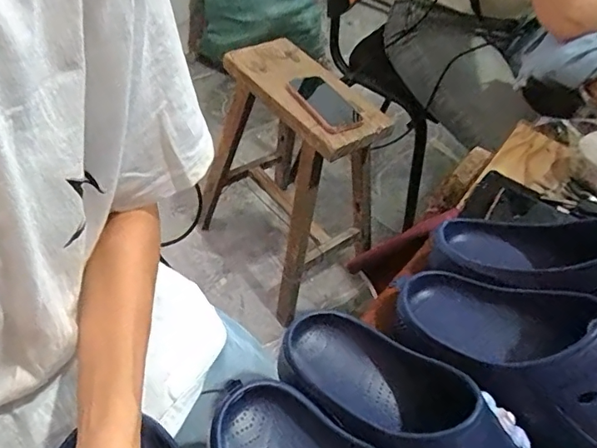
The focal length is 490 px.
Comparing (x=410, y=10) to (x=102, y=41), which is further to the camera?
(x=410, y=10)

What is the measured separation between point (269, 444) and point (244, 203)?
1.141 meters

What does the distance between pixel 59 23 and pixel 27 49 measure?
24 millimetres

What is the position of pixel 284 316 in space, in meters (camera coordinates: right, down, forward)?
(-0.035, 0.226, 1.194)

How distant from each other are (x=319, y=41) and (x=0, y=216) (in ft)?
6.373

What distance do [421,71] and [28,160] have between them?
1026 millimetres

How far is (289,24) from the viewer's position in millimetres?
2059

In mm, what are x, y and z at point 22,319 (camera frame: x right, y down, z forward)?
(-171, 59, 297)

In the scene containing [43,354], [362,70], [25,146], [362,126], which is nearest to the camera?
[25,146]

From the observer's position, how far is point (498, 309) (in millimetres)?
429

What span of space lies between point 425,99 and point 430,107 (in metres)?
0.028

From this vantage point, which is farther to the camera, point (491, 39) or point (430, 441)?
point (491, 39)

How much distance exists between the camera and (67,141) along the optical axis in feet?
0.869

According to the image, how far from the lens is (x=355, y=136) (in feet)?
3.062

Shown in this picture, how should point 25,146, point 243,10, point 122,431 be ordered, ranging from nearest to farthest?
point 25,146
point 122,431
point 243,10

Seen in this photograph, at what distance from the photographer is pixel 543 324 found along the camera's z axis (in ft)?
1.322

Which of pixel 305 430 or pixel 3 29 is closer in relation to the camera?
pixel 3 29

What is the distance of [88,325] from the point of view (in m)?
0.344

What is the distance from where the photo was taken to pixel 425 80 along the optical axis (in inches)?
44.24

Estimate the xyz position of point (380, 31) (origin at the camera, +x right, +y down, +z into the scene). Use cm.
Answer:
(20.5, -48.2, 123.6)

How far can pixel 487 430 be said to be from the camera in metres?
0.333

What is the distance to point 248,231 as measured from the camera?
141.4 centimetres

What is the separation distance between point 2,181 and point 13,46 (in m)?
0.063
